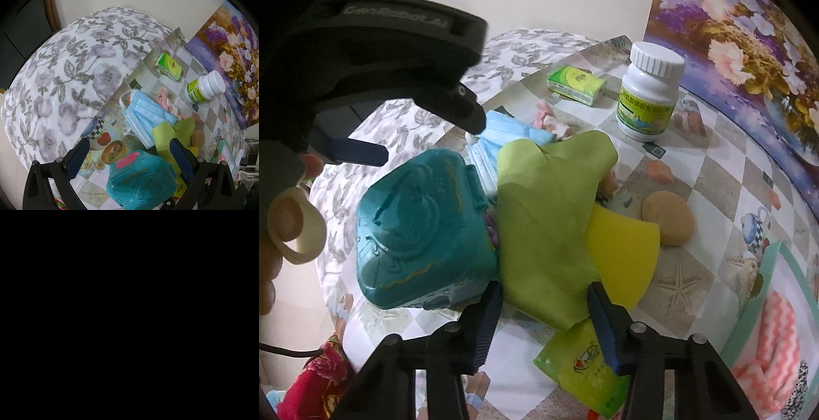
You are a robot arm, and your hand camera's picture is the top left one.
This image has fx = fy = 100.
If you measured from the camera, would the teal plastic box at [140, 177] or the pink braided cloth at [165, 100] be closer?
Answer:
teal plastic box
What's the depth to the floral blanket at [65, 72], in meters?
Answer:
0.176
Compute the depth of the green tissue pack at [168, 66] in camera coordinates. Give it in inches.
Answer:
7.6
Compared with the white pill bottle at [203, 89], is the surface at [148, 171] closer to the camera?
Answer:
Yes
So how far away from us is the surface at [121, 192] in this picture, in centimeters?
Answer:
8.2
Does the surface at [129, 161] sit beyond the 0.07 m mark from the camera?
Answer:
Yes
